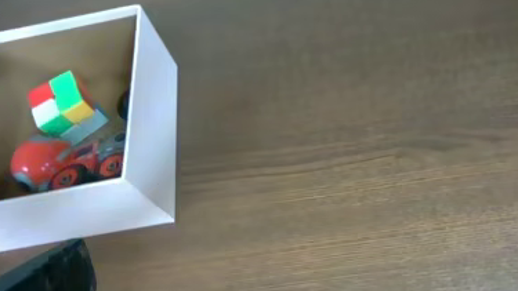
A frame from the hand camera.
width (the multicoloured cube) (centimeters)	5
